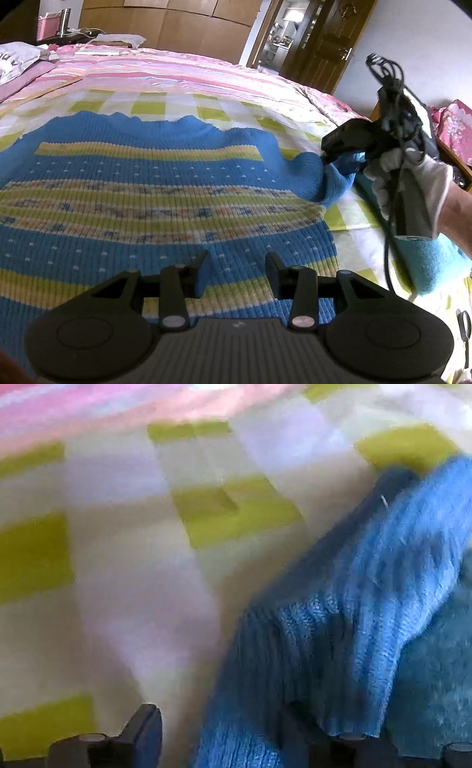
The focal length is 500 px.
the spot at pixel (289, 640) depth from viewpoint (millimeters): 155
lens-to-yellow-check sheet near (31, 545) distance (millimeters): 246
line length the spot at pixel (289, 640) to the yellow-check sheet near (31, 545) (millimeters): 157
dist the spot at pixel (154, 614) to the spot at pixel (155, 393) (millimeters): 227
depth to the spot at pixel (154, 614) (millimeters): 212
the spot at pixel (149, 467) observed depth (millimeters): 293
